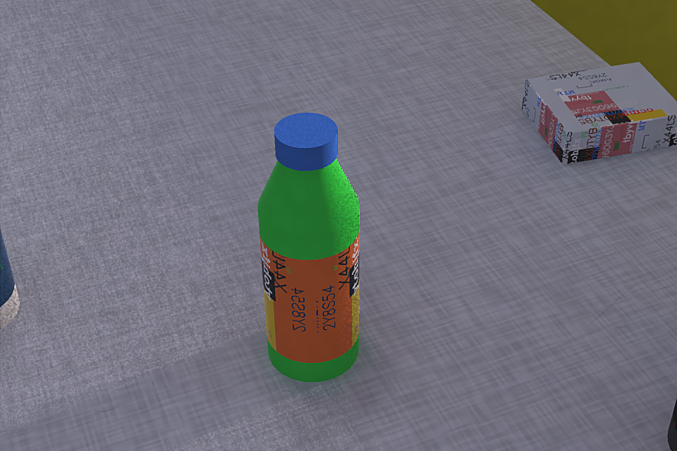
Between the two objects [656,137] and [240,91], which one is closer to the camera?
[656,137]

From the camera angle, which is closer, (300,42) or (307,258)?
(307,258)

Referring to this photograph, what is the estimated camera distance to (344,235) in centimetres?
52.1

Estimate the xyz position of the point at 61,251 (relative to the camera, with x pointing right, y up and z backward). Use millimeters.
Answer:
(-172, -16, -663)

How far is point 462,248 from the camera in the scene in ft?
2.171

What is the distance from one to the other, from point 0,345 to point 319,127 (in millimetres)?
234

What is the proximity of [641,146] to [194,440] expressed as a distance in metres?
0.378

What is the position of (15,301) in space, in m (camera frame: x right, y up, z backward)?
(-0.187, -0.044, -0.618)

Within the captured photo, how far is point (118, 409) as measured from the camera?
0.562 m

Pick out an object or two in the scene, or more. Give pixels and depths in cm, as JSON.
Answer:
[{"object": "box", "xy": [601, 112], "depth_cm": 73.1}]

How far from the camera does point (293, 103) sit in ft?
2.601

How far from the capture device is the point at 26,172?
0.728m

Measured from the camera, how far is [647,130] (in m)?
0.728

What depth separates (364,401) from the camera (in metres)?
0.565

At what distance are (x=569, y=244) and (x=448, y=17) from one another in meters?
0.299

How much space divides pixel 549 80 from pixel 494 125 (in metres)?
0.050

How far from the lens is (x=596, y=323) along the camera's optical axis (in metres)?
0.609

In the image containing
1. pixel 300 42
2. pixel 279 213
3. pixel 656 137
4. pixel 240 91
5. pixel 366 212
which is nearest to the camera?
pixel 279 213
